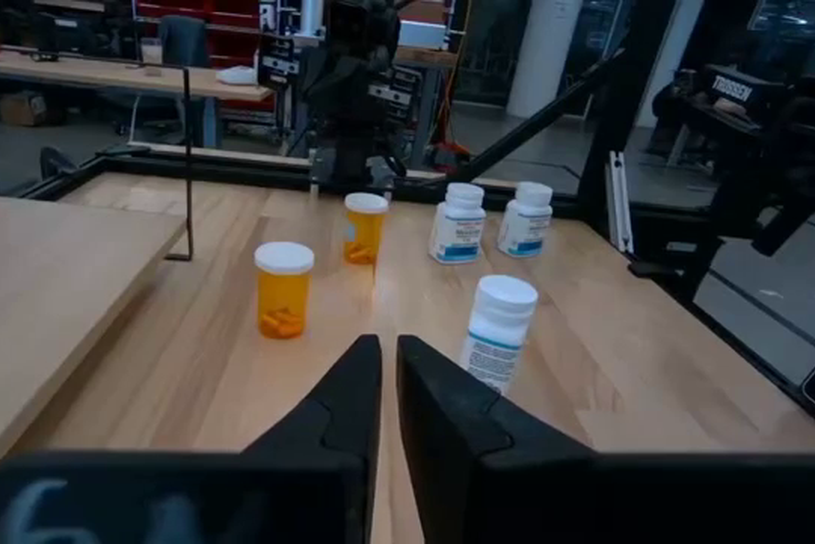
tcp to the white medicine bottle at (461, 216) along the approach axis, how far
(in inches)
16.6in

Operator question: is the white medicine bottle at (461, 216) to the gripper's left in this view? Return a boolean.
false

